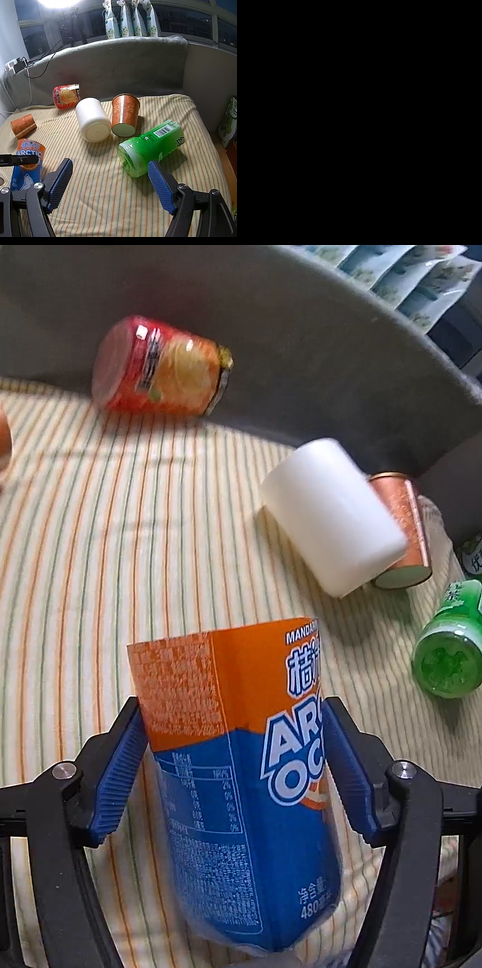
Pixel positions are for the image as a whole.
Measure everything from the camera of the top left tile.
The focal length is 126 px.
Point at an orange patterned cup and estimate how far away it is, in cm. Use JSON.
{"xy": [125, 117], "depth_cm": 25.8}
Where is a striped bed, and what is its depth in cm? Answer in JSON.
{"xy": [108, 203], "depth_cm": 18.6}
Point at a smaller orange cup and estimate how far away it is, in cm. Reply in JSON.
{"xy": [23, 126], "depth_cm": 34.4}
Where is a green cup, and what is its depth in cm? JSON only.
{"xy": [149, 146], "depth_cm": 18.7}
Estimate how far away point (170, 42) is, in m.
0.294
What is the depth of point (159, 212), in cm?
15.6
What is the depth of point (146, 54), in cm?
34.2
